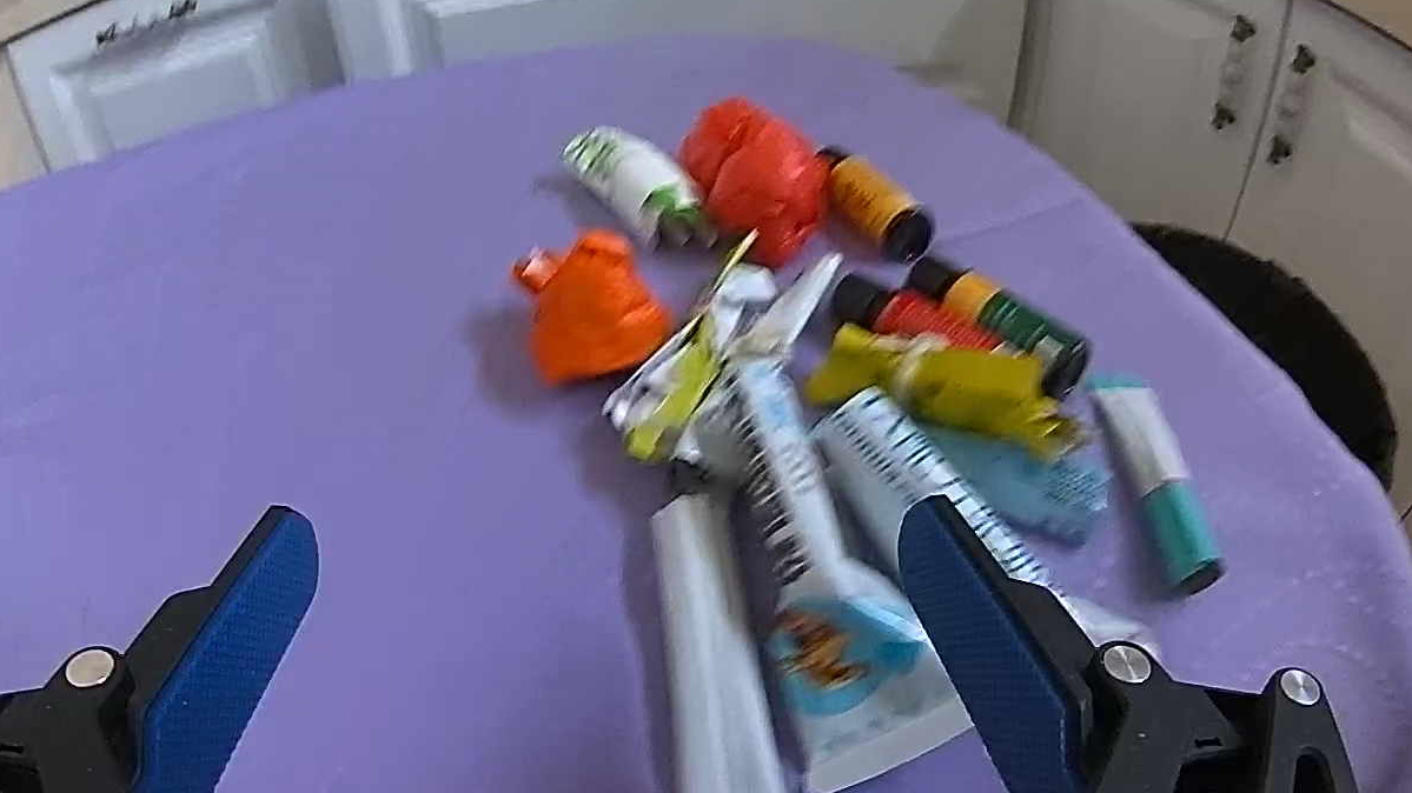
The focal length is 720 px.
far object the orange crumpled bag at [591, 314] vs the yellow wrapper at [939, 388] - The orange crumpled bag
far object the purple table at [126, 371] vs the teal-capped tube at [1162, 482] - The purple table
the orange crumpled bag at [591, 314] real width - 1.5 in
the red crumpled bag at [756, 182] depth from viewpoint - 9.8 in
